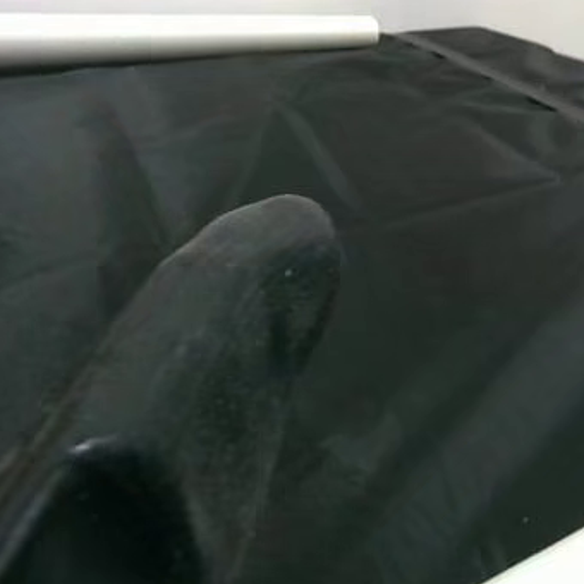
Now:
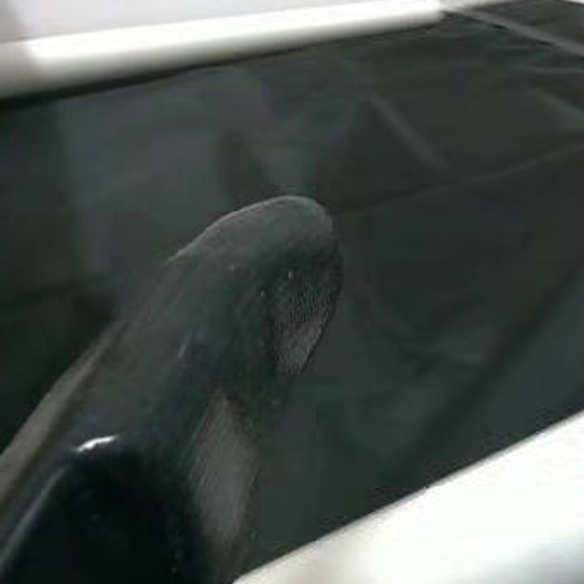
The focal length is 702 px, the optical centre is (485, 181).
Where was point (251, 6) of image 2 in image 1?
[166, 4]
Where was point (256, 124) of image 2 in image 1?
[149, 136]
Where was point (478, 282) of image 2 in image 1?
[388, 352]
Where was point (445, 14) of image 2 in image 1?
[383, 37]
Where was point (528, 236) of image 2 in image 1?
[452, 296]
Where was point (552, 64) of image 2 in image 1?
[491, 101]
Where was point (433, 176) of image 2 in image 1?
[348, 215]
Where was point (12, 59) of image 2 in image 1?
out of view
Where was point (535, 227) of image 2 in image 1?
[460, 286]
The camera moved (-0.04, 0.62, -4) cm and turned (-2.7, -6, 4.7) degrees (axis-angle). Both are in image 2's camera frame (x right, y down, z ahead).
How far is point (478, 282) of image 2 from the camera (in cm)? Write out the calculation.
In image 1: (388, 352)
Lens distortion: small
Corrected for the turn = (388, 352) rotated by (2.7, 6, -4.7) degrees = (475, 320)
Disparity in y = 320 - 282 = 38 px
Pixels from centre = 320 - 181 = 139 px
Depth = (focal length × move down - pixels from centre × move ahead) / disparity = (702 × 0.62 - 139 × (-4)) / 38 = (435.24 - (-556)) / 38 = 991.24 / 38 = 26.1 cm
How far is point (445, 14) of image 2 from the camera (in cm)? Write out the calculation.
In image 1: (383, 37)
Lens distortion: small
Corrected for the turn = (383, 37) rotated by (2.7, 6, -4.7) degrees = (444, 10)
Disparity in y = 10 - 14 = -4 px, too small to triangulate
Depth by eye ≈ 61.7 cm
